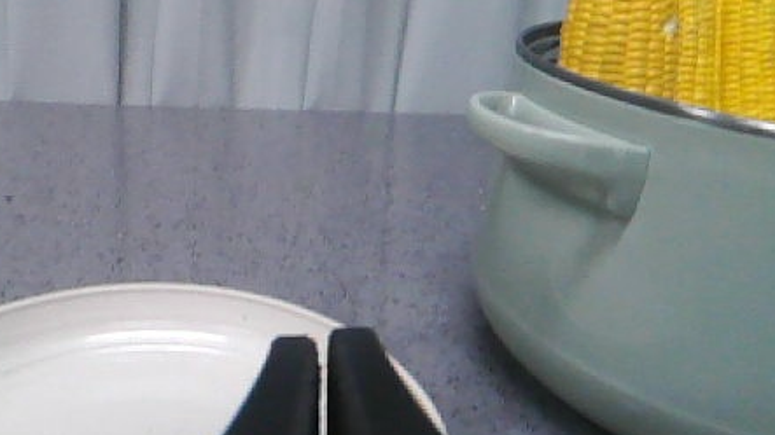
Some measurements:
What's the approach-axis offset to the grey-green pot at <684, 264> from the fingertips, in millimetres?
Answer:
148
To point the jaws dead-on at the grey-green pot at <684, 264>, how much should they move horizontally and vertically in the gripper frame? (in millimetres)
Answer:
right by 122 / down by 59
